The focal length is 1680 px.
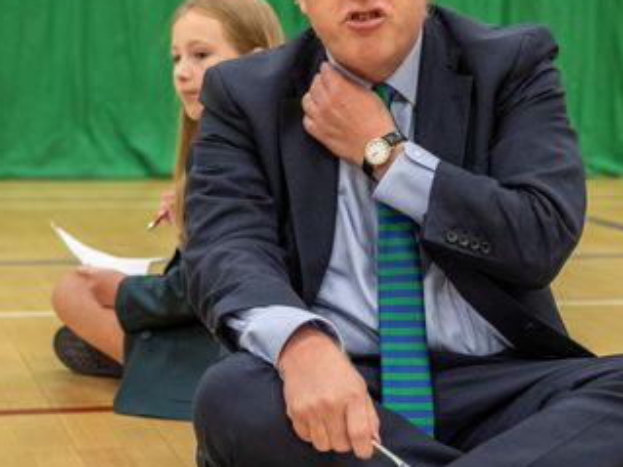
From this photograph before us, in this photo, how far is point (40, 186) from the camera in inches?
287

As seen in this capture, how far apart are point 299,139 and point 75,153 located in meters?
5.50

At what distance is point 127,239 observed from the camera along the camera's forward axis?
5590 millimetres

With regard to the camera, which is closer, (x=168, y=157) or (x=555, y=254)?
(x=555, y=254)

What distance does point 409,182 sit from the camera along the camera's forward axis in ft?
7.01

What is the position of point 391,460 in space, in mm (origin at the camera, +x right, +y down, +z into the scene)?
(100, 284, 2095)

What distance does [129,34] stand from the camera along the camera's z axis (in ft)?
25.1

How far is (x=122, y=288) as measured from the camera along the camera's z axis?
10.5 feet

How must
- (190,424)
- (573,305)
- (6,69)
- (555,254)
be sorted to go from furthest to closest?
(6,69) > (573,305) > (190,424) > (555,254)

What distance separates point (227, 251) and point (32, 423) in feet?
3.32

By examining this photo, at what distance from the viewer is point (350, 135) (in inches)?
85.6

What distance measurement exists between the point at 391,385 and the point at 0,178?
18.1ft

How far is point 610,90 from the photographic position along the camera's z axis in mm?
8374

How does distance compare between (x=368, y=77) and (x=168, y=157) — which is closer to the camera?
(x=368, y=77)

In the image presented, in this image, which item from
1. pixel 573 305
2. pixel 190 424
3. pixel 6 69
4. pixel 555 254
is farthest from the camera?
pixel 6 69

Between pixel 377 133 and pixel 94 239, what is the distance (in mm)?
3536

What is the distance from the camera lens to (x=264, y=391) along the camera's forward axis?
2085mm

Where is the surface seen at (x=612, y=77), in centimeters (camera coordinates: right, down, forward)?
(151, -79, 836)

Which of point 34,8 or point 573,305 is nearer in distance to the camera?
point 573,305

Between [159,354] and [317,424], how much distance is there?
4.00 feet

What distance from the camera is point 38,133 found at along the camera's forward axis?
759 centimetres

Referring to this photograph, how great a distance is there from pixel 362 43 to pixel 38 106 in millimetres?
5516

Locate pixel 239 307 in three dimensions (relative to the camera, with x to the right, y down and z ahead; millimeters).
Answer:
(-90, 93, 2113)
